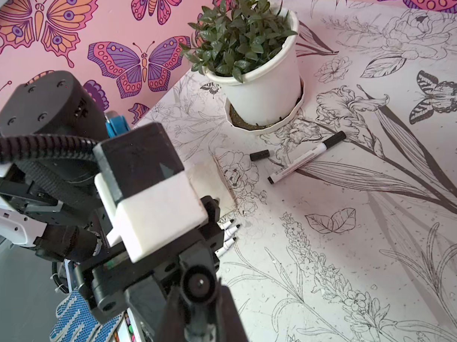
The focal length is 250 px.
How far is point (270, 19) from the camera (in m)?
0.38
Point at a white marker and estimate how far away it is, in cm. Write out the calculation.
Position in the image: (339, 137)
Opposite edges: (269, 181), (344, 133)
Apparent size = sqrt((344 - 269)^2 + (181 - 133)^2) = 89 px
Actual size: about 13.9 cm
Distance = focal length * actual size / apparent size = 250 * 13.9 / 89 = 39.0 cm
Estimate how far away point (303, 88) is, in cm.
47.7
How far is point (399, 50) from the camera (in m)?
0.44
